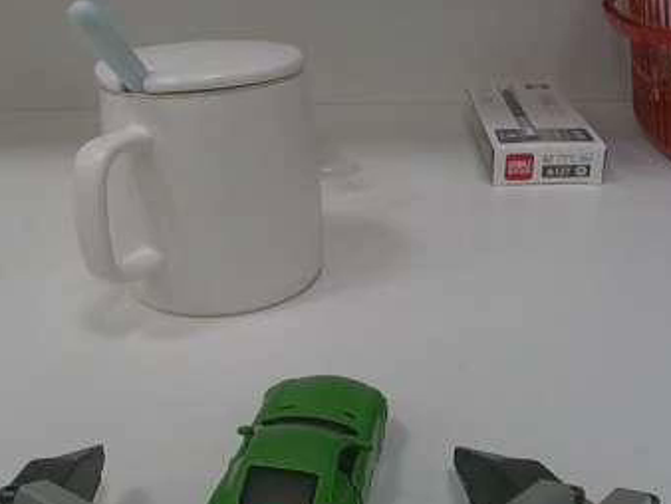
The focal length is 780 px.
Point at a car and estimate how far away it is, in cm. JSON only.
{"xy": [300, 449], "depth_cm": 20.2}
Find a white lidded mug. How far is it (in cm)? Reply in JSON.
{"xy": [207, 175], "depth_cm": 29.1}
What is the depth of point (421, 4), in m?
0.563
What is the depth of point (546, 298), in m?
0.311
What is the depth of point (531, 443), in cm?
23.4
